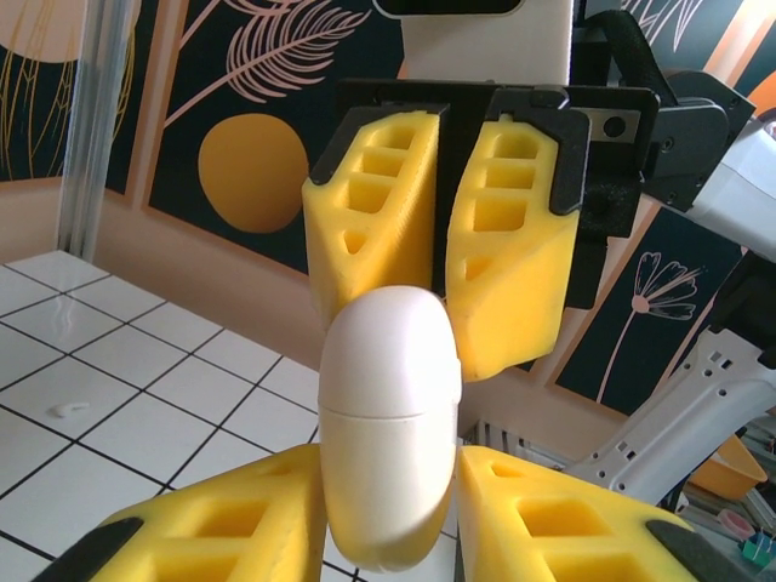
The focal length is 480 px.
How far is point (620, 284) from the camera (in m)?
0.673
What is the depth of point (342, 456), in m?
0.072
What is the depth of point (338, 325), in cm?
7.6
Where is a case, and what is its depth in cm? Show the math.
Location: (388, 437)
Edges: (319, 428), (456, 428)
Apparent span = 456 - 319 = 137 px
Real span ≈ 2.1 cm
Depth = focal length · real span / apparent span = 480 · 2.1 / 137 = 7.4 cm
